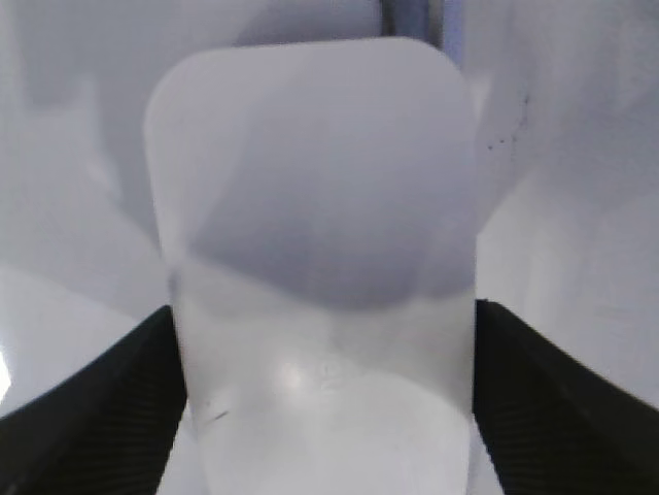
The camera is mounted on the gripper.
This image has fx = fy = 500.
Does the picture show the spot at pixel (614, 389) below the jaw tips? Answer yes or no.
yes
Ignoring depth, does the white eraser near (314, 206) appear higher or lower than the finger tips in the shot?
higher
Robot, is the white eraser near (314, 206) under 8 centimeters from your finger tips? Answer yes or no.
yes
